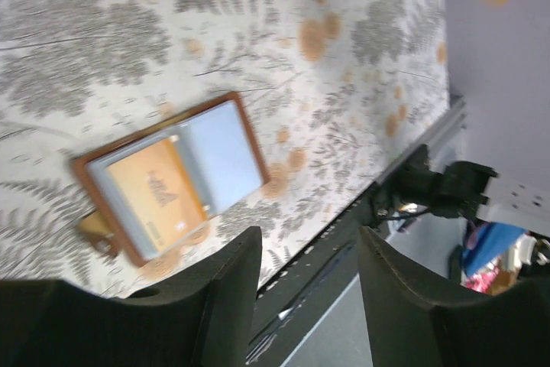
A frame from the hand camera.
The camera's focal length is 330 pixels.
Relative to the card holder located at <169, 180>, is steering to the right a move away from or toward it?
away from

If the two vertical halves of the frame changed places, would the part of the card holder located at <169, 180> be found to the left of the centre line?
no

